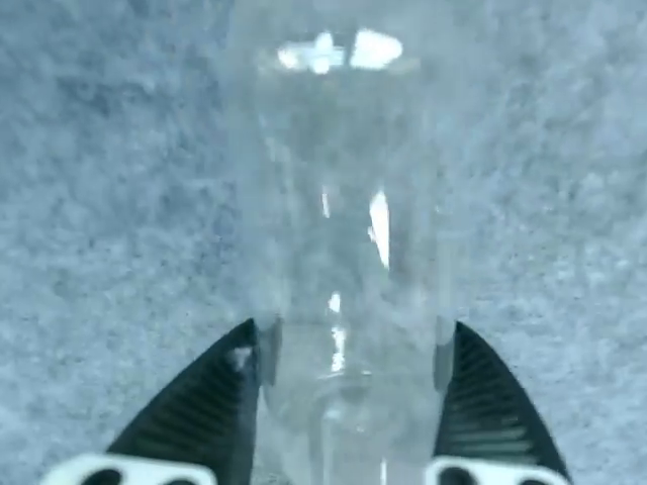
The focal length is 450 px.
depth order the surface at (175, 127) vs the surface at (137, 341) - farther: the surface at (137, 341)
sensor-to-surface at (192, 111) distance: 11.1 centimeters
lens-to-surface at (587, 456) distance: 15.1 centimeters
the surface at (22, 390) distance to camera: 15.2 centimeters
